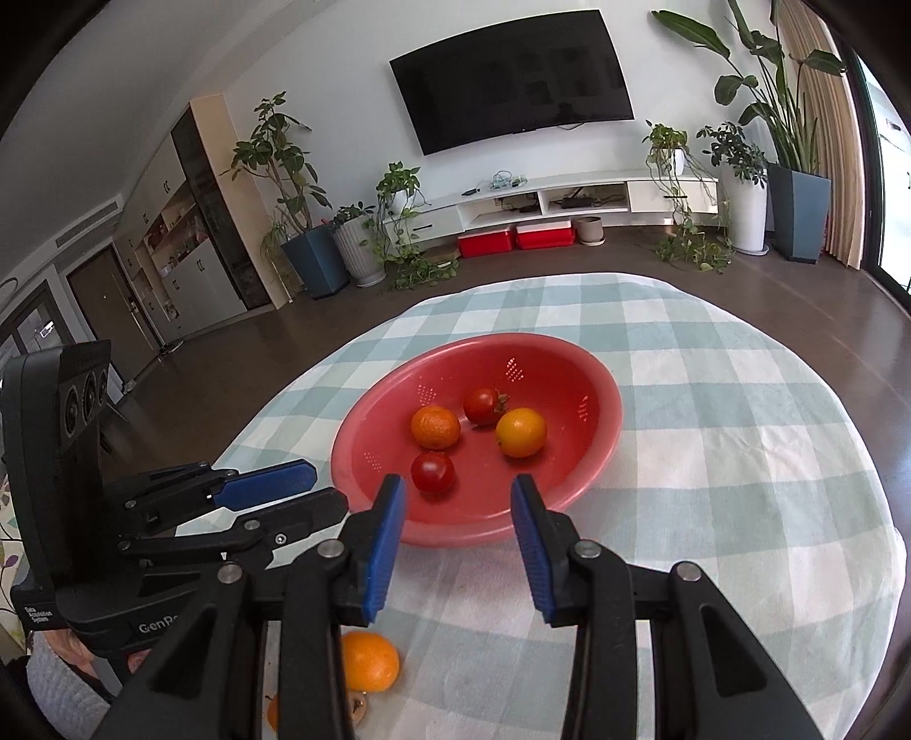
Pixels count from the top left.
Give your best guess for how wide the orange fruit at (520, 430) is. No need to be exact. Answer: 3cm
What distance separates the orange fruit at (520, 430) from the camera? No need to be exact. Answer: 24cm
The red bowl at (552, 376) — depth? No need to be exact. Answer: 27cm
